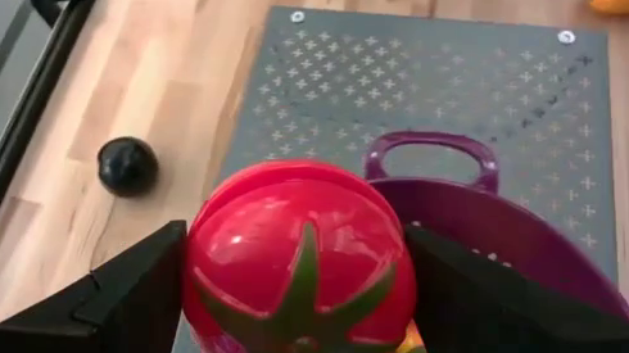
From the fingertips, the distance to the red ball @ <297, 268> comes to 0.03 meters.
